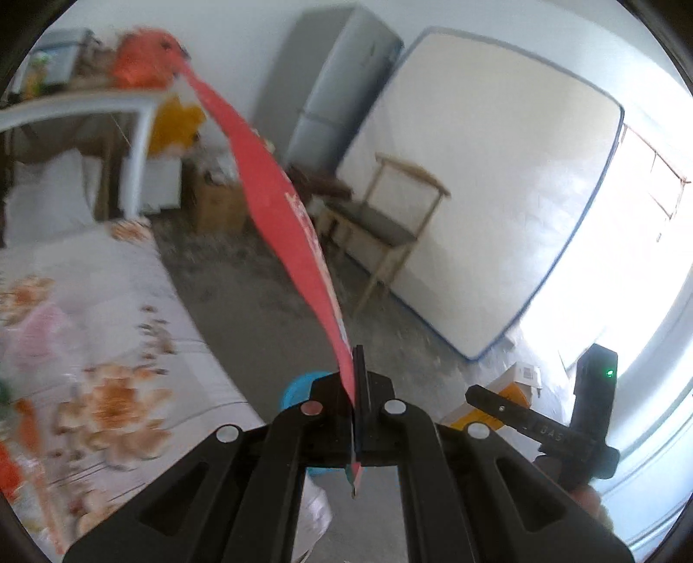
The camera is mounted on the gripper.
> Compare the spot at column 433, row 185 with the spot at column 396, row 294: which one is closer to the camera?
the spot at column 433, row 185
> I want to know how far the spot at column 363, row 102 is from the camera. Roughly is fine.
5 feet
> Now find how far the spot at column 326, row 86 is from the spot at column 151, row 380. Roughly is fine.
6 feet
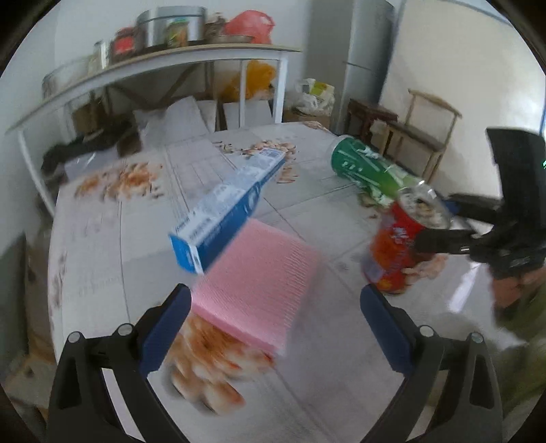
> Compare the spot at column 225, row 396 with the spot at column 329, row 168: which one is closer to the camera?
the spot at column 225, row 396
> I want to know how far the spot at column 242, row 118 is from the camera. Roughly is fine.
4 feet
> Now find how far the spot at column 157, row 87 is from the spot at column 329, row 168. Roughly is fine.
5 feet
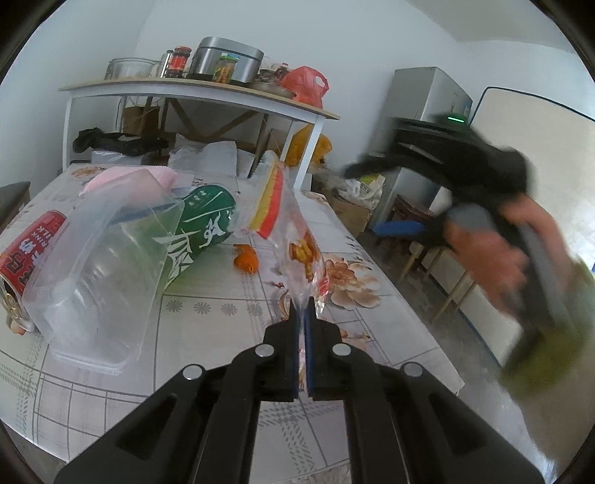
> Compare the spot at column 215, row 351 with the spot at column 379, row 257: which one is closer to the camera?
the spot at column 215, row 351
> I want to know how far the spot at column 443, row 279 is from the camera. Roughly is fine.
5 feet
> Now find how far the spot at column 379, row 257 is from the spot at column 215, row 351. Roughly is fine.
5 feet
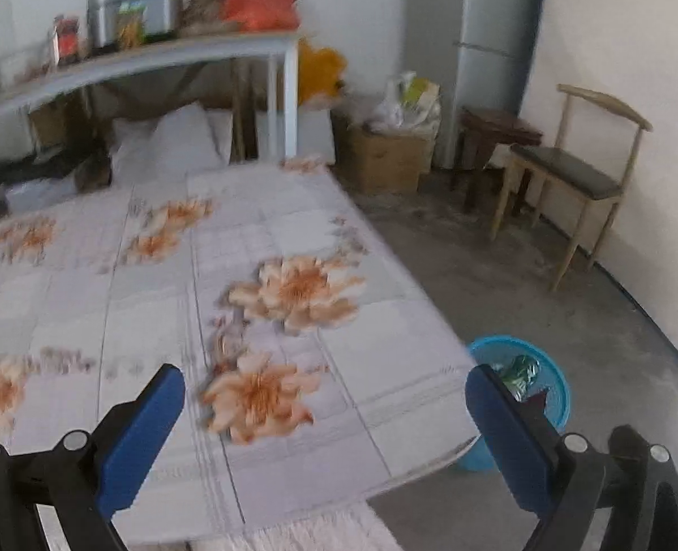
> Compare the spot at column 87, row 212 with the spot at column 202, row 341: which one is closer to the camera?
the spot at column 202, row 341
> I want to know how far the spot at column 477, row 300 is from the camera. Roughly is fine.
4 feet
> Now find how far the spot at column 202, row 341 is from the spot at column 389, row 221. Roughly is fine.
4 feet
